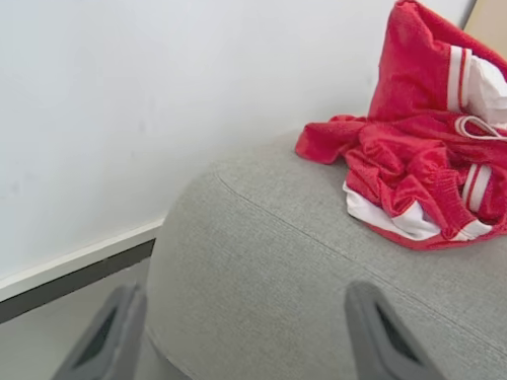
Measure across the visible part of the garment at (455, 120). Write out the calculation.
True size: about 18.0 cm
Edges: (376, 230), (501, 58)
Size in the image = sqrt((501 - 376)^2 + (230 - 58)^2) = 213 px
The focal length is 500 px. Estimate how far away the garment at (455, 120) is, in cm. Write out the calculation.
Distance from the camera = focal length * true size / size in the image = 500 * 18.0 / 213 = 42.3 cm
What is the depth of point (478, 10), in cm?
137.7
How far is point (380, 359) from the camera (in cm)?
8.5
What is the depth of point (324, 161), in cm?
51.5
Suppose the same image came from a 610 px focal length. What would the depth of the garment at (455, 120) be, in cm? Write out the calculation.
Distance from the camera = focal length * true size / size in the image = 610 * 18.0 / 213 = 51.5 cm
